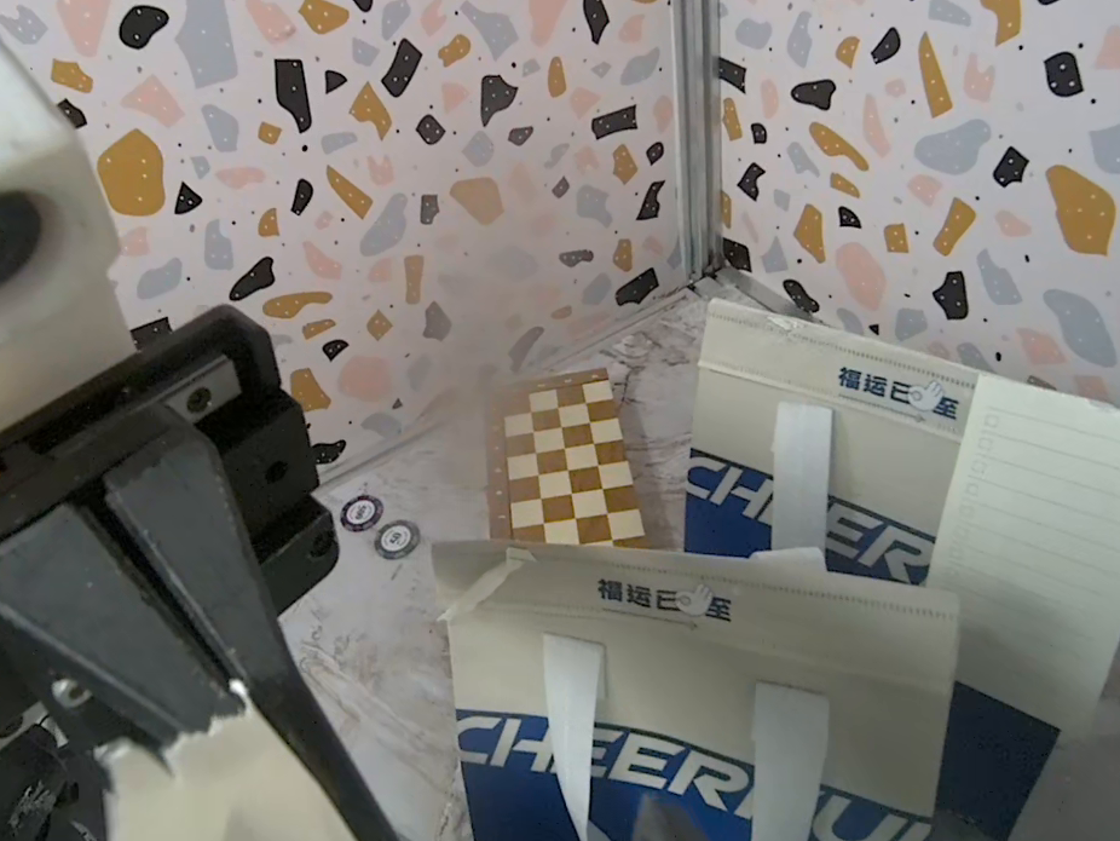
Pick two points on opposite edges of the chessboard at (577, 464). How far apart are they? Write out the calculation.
Physical span ≈ 11.8 cm
Endpoints: (488, 479), (627, 457)
Span in pixels = √((627 − 488)² + (479 − 457)²) = 141 px
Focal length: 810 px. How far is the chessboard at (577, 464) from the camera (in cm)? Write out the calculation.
Depth = focal length × physical span / span in pixels = 810 × 11.8 / 141 = 67.8 cm
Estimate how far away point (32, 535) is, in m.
0.136
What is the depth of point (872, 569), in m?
0.413
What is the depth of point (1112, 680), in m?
0.497
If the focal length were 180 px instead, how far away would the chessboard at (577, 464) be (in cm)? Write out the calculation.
Depth = focal length × physical span / span in pixels = 180 × 11.8 / 141 = 15.1 cm
